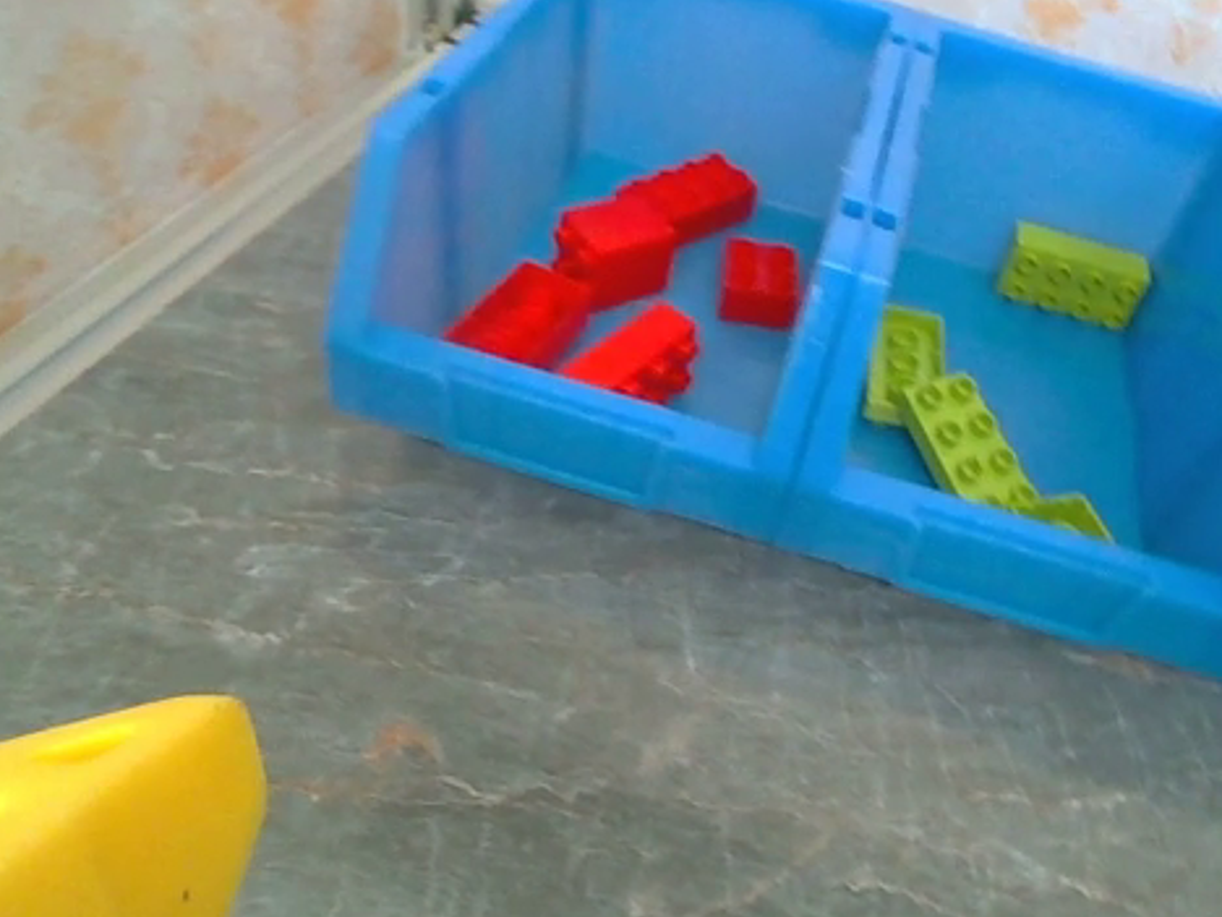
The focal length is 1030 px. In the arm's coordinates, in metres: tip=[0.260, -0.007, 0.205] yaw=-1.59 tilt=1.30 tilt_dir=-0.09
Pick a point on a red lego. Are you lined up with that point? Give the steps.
Red lego: pixel (761, 270)
Where the gripper would land if lowered straight down: below the picture
Error right in the picture ≈ 0.041 m
Error up in the picture ≈ 0.316 m
Picture right, in the arm's axes = (cos(yaw), sin(yaw)) = (cos(-1.59), sin(-1.59)) = (-0.019, -1.000)
Picture up, in the arm's axes = (-sin(yaw), cos(yaw)) = (1.000, -0.019)
Move = error right × picture right + error up × picture up = 0.041 × (-0.019, -1.000) + 0.316 × (1.000, -0.019) = (0.315, -0.047) m
Target = tip + move = (0.260, -0.007) + (0.315, -0.047) = (0.575, -0.054) m
Length of the move = √(0.315² + (-0.047)²) = 0.318 m
Lined up (within 0.02 m)? 0.318 ≥ 0.02, so no
